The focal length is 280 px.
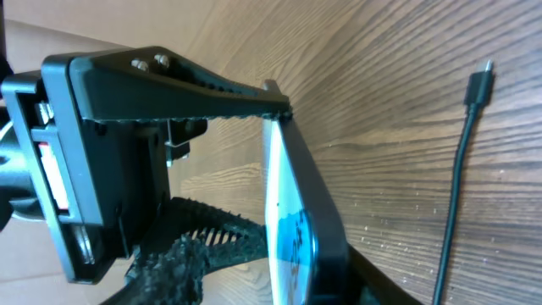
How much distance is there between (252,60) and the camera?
44.5 centimetres

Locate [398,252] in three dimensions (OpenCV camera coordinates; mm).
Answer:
(102, 79, 215)

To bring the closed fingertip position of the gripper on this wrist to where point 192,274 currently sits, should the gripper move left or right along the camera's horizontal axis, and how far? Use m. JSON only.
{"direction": "left", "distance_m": 0.022}

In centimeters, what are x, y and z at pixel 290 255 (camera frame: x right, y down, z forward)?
(0.7, 3.1, 8.1)

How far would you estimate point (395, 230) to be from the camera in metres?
0.22

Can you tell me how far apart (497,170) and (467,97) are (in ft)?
0.15

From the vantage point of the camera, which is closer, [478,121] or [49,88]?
[49,88]

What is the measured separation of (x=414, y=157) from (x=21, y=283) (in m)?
0.87

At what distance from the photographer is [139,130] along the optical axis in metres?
0.15

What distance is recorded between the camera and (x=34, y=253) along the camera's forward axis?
66.0 cm

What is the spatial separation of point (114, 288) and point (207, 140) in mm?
490

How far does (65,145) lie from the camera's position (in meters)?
0.10

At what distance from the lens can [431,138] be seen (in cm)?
19.5

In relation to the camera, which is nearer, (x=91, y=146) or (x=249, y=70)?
(x=91, y=146)

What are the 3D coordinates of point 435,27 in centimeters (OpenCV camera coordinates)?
(11.9, -8.8, 19.5)

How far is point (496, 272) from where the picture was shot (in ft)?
0.53

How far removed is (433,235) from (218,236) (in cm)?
14.9

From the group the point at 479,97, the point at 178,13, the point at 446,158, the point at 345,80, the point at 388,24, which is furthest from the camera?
the point at 178,13

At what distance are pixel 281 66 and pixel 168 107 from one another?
290 mm

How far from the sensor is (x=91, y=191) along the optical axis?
10.7 cm

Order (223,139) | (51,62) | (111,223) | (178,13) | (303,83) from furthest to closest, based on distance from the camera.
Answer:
(178,13) → (223,139) → (303,83) → (111,223) → (51,62)

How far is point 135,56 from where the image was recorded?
111 millimetres

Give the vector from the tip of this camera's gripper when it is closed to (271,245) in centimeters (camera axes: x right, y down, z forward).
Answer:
(0.2, 1.2, 4.1)

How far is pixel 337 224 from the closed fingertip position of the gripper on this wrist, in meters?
0.04

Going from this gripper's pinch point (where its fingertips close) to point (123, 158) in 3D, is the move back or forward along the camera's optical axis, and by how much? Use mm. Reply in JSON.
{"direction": "forward", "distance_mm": 36}

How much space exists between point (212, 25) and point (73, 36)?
1.330 feet
